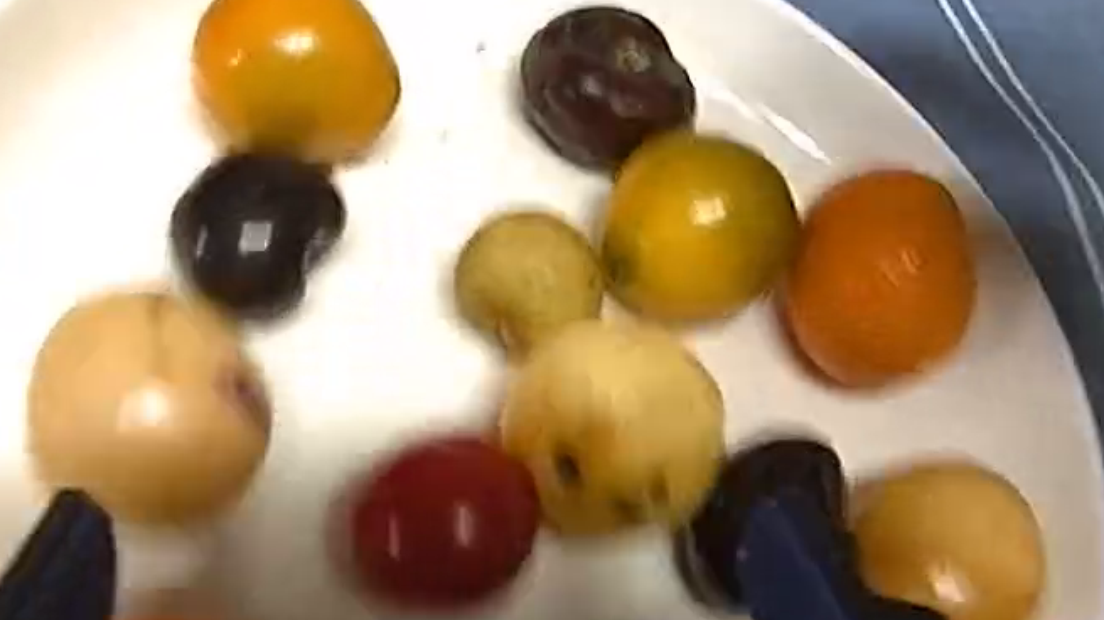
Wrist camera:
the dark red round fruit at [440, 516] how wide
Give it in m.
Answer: Something like 0.030 m.
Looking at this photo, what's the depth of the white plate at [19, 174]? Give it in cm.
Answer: Looks like 18.5 cm.
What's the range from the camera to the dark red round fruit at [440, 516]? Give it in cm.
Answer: Looks like 15.3 cm.
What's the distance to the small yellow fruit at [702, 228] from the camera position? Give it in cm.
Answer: It's about 19.5 cm away.
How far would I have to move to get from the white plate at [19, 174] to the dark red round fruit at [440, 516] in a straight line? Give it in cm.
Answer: About 10.1 cm, straight-line.
